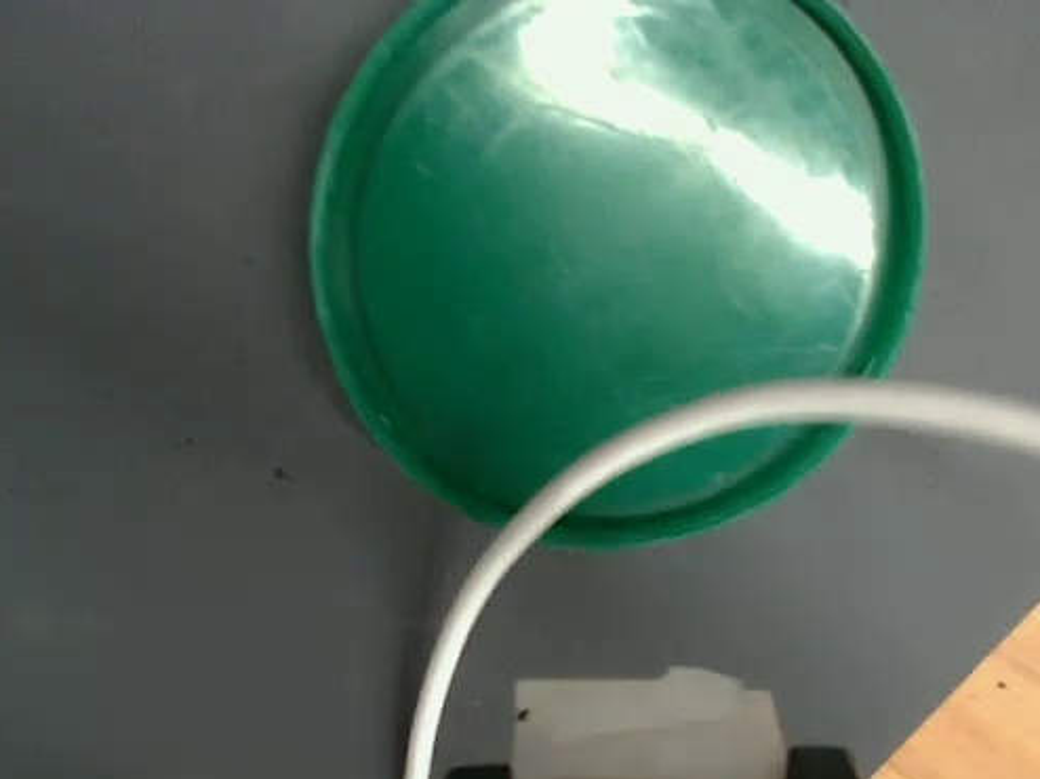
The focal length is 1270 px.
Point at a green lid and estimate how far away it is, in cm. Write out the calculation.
Pixel: (601, 211)
Opposite edges: (321, 316), (894, 93)
Span in the image = sqrt((894 - 321)^2 + (316 - 93)^2) = 615 px
Physical span ≈ 8.2 cm
Distance from the camera = focal length * physical span / span in the image = 1270 * 8.2 / 615 = 16.9 cm
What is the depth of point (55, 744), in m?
0.195
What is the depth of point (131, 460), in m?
0.181
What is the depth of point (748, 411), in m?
0.186
